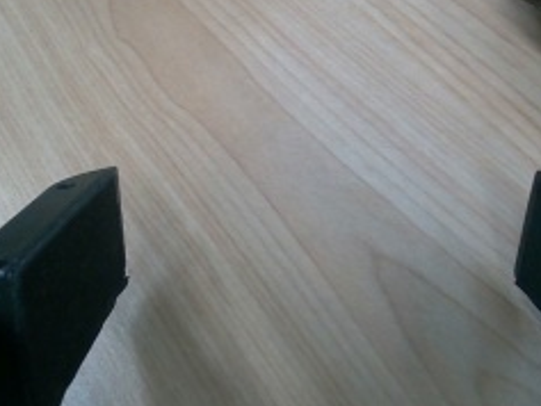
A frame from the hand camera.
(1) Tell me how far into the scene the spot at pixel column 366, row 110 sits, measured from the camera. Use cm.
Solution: I'd say 13.0 cm.
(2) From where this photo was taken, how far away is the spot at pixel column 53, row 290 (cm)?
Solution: Roughly 6.9 cm from the viewpoint.
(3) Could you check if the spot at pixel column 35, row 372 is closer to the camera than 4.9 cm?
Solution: no
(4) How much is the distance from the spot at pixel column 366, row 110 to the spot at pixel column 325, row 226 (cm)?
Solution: Close to 3.6 cm.
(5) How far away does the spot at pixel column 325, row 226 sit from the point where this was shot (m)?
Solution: Roughly 0.116 m.
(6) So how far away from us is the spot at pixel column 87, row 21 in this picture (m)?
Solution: Roughly 0.150 m from the viewpoint.
